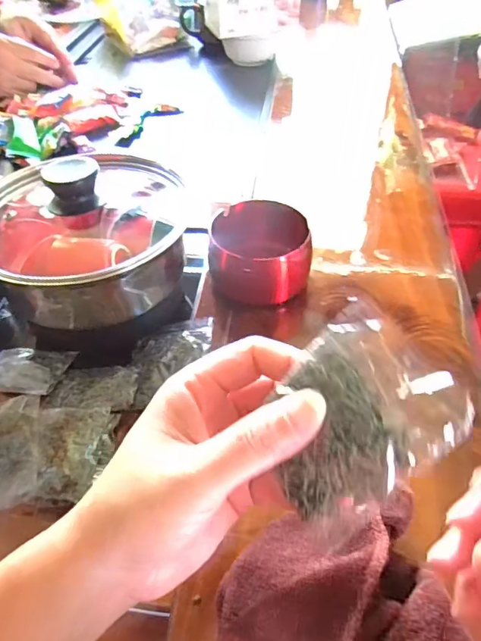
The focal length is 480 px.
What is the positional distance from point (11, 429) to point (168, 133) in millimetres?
480

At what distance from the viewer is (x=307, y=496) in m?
0.175

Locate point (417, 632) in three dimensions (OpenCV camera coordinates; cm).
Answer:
(7.7, 13.5, 20.8)

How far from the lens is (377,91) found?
4.674ft

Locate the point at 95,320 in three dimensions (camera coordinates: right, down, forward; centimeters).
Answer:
(-10.8, 0.0, 35.7)

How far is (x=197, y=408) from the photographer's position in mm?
197

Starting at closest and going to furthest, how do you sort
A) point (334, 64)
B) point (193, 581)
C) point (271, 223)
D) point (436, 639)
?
point (436, 639) < point (193, 581) < point (271, 223) < point (334, 64)

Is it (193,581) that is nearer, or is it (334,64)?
(193,581)

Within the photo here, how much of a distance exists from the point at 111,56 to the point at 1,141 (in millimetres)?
369

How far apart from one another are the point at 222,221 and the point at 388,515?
25.5 centimetres

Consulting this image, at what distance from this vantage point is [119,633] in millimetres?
242

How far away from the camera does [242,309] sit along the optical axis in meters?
0.400

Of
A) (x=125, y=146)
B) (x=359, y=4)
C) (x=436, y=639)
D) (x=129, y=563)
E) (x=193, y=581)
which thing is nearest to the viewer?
(x=129, y=563)

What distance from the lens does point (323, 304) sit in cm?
40.6

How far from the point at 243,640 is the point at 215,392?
9.8 cm

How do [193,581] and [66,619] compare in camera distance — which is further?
[193,581]

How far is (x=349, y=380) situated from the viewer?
0.592ft

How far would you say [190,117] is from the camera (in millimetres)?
690

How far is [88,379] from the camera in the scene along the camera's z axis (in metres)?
0.345

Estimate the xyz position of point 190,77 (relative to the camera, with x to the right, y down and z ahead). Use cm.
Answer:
(-8.5, -40.9, 81.1)

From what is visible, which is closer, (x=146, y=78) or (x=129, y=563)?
(x=129, y=563)

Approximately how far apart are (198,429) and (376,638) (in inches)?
4.59

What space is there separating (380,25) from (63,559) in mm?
2140
